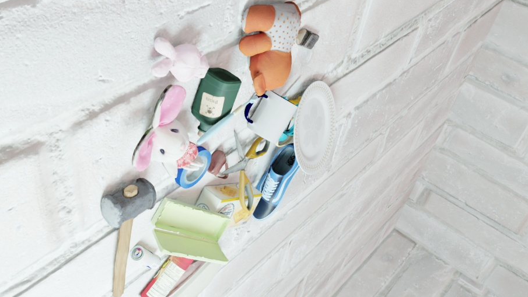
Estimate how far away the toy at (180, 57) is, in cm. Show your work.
Edge pixels: (154, 49), (207, 60)
Actual span parallel to the image plane ~ 8.7 cm
Span in the image = sqrt((207 - 154)**2 + (60 - 49)**2) = 54 px
Focal length ~ 540 px
Distance = focal length * actual span / span in the image = 540 * 8.7 / 54 = 87.0 cm
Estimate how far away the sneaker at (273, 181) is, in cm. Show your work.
Edge pixels: (294, 147), (254, 218)
Actual span parallel to the image plane ~ 21.2 cm
Span in the image = sqrt((294 - 254)**2 + (218 - 147)**2) = 81 px
Distance = focal length * actual span / span in the image = 540 * 21.2 / 81 = 141.3 cm
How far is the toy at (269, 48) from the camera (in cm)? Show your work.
Edge pixels: (279, 2), (258, 95)
Actual span parallel to the image plane ~ 18.5 cm
Span in the image = sqrt((279 - 258)**2 + (95 - 2)**2) = 95 px
Distance = focal length * actual span / span in the image = 540 * 18.5 / 95 = 105.2 cm
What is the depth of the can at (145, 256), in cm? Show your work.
Edge pixels: (131, 249), (159, 266)
Actual span parallel to the image plane ~ 7.2 cm
Span in the image = sqrt((159 - 131)**2 + (266 - 249)**2) = 33 px
Distance = focal length * actual span / span in the image = 540 * 7.2 / 33 = 117.8 cm
